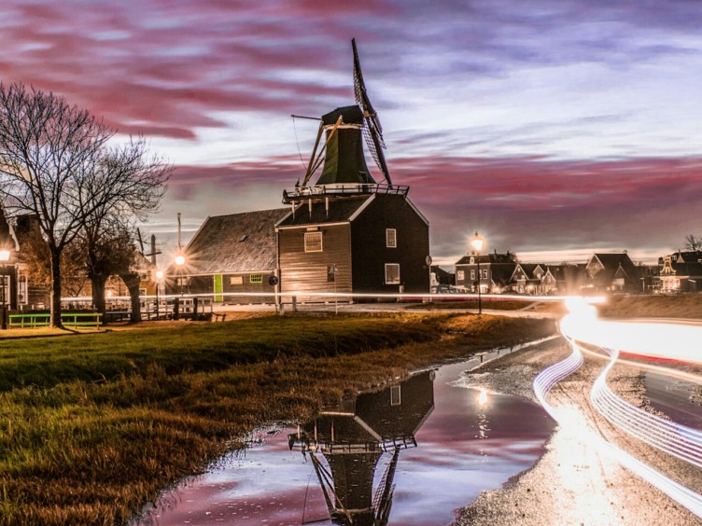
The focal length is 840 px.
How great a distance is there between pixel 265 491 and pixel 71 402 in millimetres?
6273

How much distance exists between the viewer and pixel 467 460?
32.1 feet

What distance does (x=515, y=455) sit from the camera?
9.93 meters

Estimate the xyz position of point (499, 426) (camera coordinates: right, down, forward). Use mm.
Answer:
(2096, 2313, 12101)

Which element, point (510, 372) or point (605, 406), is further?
point (510, 372)

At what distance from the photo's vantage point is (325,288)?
2358 inches

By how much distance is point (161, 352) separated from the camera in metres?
20.3

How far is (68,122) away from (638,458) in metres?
36.5

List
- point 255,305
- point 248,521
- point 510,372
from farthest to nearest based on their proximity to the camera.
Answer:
point 255,305 > point 510,372 > point 248,521

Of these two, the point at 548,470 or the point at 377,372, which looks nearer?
the point at 548,470

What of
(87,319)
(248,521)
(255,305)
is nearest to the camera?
(248,521)

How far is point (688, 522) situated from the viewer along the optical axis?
6.75 meters

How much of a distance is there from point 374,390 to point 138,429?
22.4 ft

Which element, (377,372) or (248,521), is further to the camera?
(377,372)

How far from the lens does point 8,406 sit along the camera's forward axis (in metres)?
12.7

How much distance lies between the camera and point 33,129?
39.3m

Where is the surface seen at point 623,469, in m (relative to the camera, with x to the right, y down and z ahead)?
(2.76, 2.10, 8.78)

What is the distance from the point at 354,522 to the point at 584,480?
2508 mm

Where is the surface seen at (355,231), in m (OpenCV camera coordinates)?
(0.27, -2.17, 58.49)

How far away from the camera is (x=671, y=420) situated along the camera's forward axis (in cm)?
1191

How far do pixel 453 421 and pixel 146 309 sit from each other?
48463 millimetres

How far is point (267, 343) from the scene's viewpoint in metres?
23.7

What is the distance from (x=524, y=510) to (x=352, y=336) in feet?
69.7
